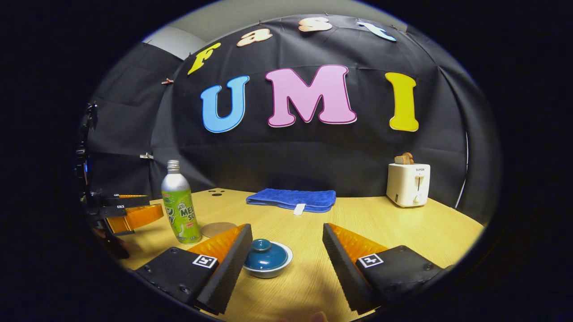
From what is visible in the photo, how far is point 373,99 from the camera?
0.482 metres

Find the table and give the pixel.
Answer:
(403, 232)

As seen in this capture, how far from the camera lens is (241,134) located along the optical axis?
74.1cm

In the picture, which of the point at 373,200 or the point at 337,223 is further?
the point at 373,200

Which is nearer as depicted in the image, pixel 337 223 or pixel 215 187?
pixel 337 223

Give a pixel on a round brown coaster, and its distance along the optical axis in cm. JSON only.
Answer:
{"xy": [218, 229], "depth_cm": 32.1}

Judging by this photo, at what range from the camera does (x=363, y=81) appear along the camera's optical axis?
0.474 meters

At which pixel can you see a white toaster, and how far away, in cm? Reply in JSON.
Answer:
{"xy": [408, 183], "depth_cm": 34.2}

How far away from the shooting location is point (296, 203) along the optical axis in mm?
546

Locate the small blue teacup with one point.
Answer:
(267,257)

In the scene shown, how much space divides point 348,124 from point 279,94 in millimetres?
367

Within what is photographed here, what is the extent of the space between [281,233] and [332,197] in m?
0.305

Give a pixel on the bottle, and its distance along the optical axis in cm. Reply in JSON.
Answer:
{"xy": [179, 205], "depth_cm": 20.5}

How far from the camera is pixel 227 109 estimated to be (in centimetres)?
73.2

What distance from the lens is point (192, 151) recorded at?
900mm

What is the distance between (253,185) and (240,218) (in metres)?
0.372

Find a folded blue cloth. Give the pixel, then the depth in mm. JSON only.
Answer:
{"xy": [291, 199], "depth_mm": 592}

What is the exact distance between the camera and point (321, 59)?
51.7cm

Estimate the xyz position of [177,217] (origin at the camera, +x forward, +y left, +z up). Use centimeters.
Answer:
(20.0, 21.3, -11.5)

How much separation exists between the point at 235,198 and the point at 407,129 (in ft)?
2.909

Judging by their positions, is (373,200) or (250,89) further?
(250,89)

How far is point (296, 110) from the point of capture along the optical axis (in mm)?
623

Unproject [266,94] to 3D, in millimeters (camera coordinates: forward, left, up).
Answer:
(650, 107, 407)
